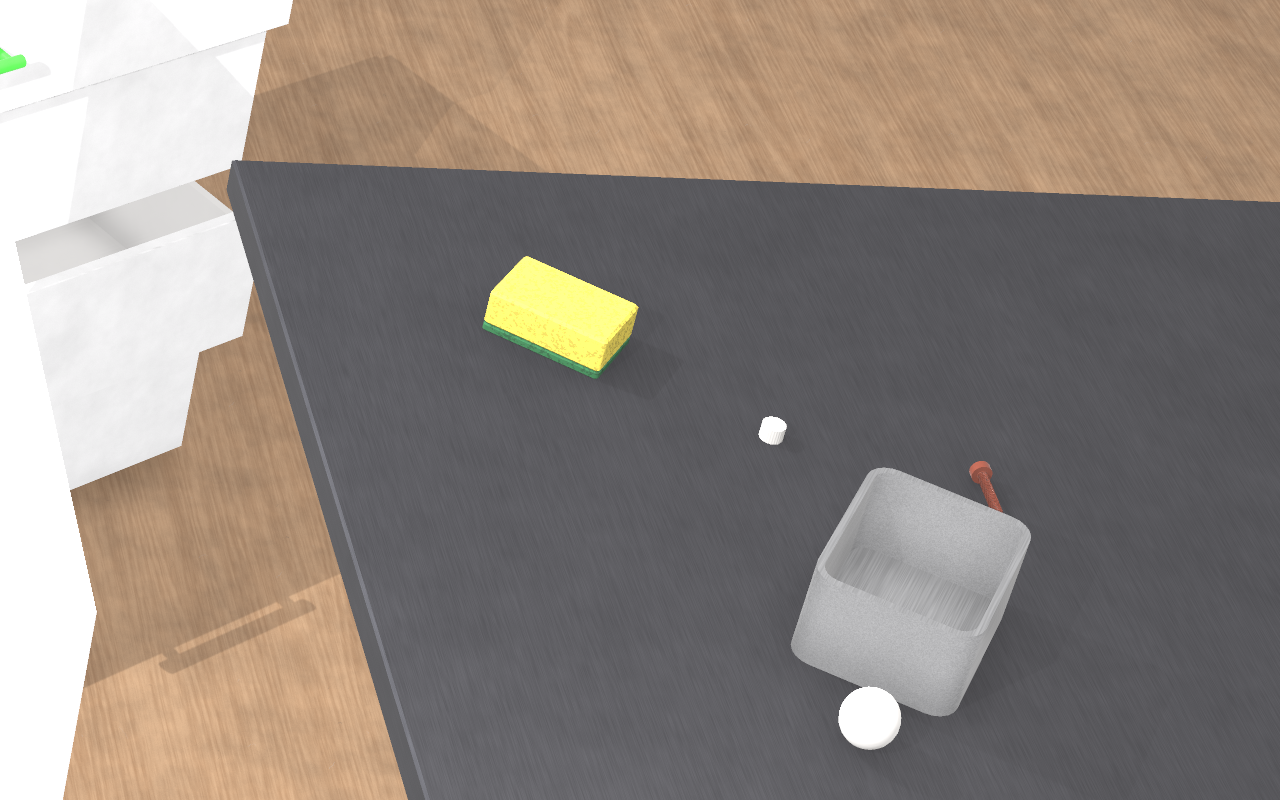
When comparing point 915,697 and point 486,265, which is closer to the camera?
point 915,697

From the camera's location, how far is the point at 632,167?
4.217m

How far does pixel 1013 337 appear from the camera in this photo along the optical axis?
9.185ft

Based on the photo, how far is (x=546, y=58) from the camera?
4364mm

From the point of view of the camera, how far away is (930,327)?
2.785 meters

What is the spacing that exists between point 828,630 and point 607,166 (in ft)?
6.050

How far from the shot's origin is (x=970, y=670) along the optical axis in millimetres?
2413

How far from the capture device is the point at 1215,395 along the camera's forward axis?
279.8cm

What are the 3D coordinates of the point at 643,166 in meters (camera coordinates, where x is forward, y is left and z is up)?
(4.224, -0.004, 0.264)

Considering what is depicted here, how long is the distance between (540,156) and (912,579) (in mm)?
1735

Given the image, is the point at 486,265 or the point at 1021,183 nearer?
the point at 486,265

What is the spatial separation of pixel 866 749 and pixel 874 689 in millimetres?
39

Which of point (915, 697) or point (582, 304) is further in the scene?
point (582, 304)

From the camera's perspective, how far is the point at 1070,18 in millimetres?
4728

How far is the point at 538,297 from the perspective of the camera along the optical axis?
8.668 feet

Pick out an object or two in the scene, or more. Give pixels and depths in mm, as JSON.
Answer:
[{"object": "sponge", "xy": [560, 317], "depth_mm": 2628}, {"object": "bin", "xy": [910, 591], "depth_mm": 2517}]

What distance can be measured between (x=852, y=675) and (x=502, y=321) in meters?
0.396

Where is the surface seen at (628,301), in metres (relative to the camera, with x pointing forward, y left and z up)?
(2.663, 0.008, 0.070)
